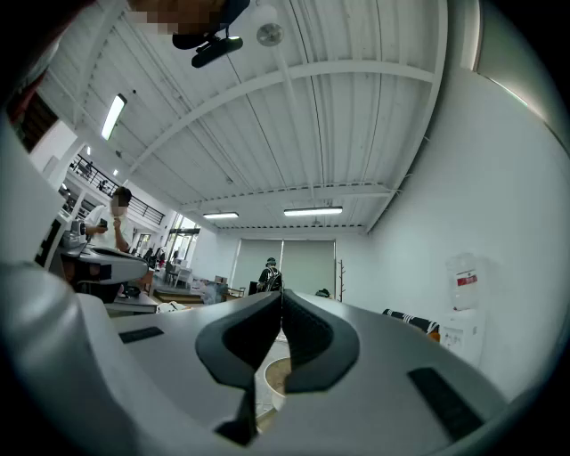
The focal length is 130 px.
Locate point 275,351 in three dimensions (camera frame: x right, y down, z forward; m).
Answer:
(-0.157, 1.859, 1.586)

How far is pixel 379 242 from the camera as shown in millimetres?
2826

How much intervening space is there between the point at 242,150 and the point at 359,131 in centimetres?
160.1

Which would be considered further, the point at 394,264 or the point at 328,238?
the point at 328,238

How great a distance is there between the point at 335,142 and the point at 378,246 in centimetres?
262.4

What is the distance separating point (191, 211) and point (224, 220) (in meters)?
1.089

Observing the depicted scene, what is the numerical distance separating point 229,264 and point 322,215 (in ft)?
11.064

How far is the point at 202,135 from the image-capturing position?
155.1 centimetres

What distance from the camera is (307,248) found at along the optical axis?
4.008 meters

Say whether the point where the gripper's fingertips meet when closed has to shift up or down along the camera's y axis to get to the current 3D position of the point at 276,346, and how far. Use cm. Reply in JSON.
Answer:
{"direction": "down", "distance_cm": 186.5}

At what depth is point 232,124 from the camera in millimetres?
1421

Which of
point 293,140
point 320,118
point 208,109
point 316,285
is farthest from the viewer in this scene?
point 316,285

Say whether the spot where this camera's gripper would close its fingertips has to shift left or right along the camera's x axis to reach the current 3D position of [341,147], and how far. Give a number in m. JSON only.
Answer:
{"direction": "right", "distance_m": 0.752}

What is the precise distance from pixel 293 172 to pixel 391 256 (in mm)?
2431

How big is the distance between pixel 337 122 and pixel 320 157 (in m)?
0.549

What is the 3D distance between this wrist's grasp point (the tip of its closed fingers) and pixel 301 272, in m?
3.946

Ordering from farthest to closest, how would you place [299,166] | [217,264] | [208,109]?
[217,264] → [299,166] → [208,109]

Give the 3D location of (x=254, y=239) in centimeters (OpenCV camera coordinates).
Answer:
(-108.1, 44.2, 450.2)

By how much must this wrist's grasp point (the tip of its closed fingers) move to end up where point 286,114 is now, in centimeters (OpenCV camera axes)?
(0.8, -133.7, 119.5)

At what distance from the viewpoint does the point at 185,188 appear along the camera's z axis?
2.725 metres

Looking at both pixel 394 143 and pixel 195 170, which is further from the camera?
pixel 195 170

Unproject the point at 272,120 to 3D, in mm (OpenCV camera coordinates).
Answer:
(-159, -1263, 1383)

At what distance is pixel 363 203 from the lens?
2.626 m

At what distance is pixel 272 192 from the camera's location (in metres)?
2.621

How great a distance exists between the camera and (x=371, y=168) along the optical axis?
182.0cm

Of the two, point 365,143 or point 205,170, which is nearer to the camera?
point 365,143

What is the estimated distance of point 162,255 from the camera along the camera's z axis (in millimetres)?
5064
